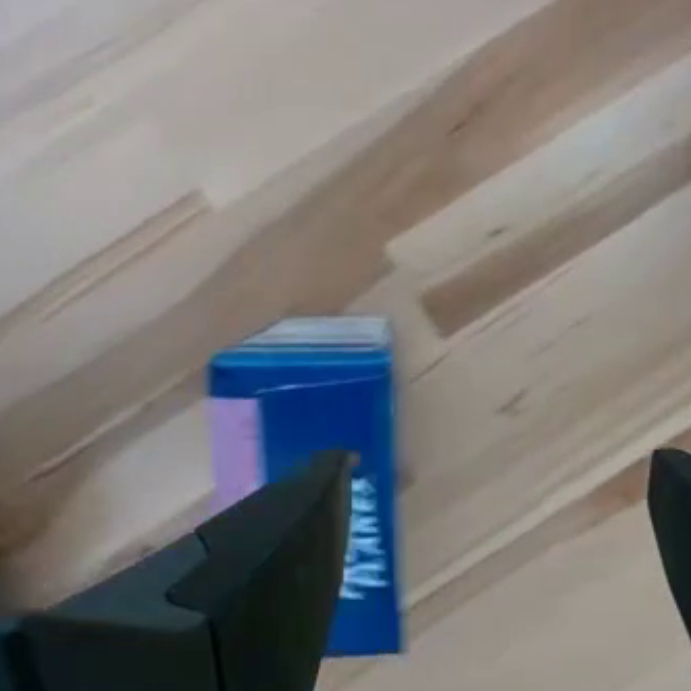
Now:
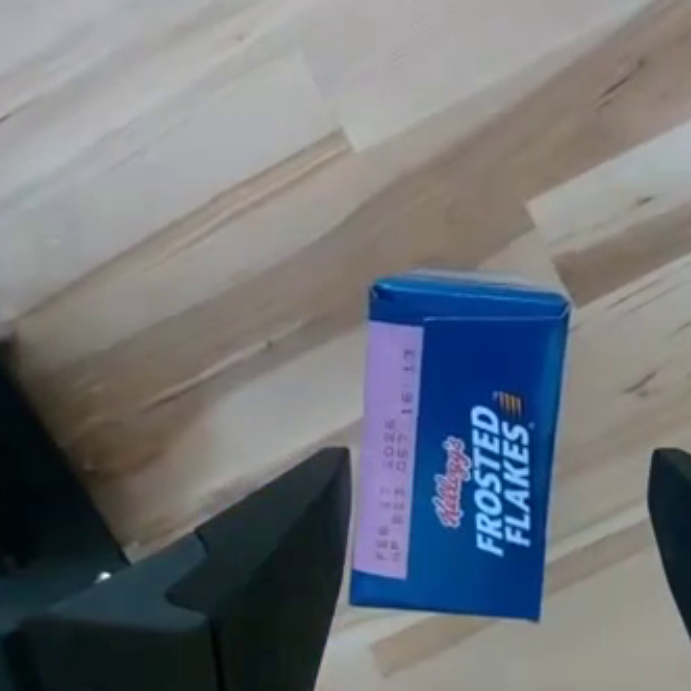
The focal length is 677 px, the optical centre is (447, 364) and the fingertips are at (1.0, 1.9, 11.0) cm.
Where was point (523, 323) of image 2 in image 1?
[351, 385]
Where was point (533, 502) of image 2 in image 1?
[386, 546]
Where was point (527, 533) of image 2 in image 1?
[384, 575]
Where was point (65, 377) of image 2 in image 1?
out of view
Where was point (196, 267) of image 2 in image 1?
[61, 336]
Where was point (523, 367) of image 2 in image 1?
[358, 424]
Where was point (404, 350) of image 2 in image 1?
[245, 422]
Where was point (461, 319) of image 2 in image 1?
[292, 387]
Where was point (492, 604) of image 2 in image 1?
[360, 644]
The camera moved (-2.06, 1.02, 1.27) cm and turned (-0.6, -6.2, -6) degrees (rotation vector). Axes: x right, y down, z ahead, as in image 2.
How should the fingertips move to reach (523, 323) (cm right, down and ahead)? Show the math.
Match in image 1: (351, 385)
Lens distortion: small
Without the rotation = (351, 385) rotated by (0.6, 6.2, 6) degrees = (423, 372)
Disparity in x = 423 - 523 = -100 px
Pixels from centre = 423 - 447 = -24 px
Depth = (focal length · move right - pixels from centre · move ahead) / disparity = (677 · (-2.06) - (-24) · 1.27) / (-100) = (-1394.62 - (-30.48)) / (-100) = -1364.14 / (-100) = 13.6 cm
Right of the camera = (x - centre x) · depth / focal length = (523 - 447) · 13.6 / 677 = 1.5 cm
Down from the camera = (y - centre y) · depth / focal length = (323 - 364) · 13.6 / 677 = -0.8 cm
From the fingertips = (right, down, depth) - fingertips = (1.5, -0.8, 13.6) - (1.0, 1.9, 11.0) = (0.5, -2.7, 2.6) cm
Is that point where the fingertips would close? no
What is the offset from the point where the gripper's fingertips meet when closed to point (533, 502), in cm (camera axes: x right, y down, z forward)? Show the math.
Match in image 1: (386, 546)
Lens distortion: small
Without the rotation = (386, 546) rotated by (0.6, 6.2, 6) degrees = (441, 534)
Disparity in x = 441 - 533 = -92 px
Pixels from centre = 441 - 447 = -6 px
Depth = (focal length · move right - pixels from centre · move ahead) / disparity = (677 · (-2.06) - (-6) · 1.27) / (-92) = (-1394.62 - (-7.62)) / (-92) = -1387 / (-92) = 15.1 cm
Right of the camera = (x - centre x) · depth / focal length = (533 - 447) · 15.1 / 677 = 1.9 cm
Down from the camera = (y - centre y) · depth / focal length = (502 - 364) · 15.1 / 677 = 3.1 cm
From the fingertips = (right, down, depth) - fingertips = (1.9, 3.1, 15.1) - (1.0, 1.9, 11.0) = (0.9, 1.2, 4.1) cm
Is that point where the fingertips would close? no
